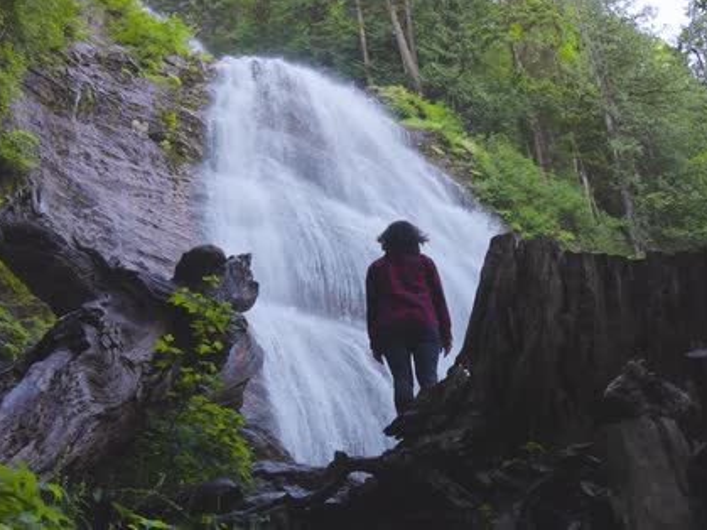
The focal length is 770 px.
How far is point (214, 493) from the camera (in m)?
3.980
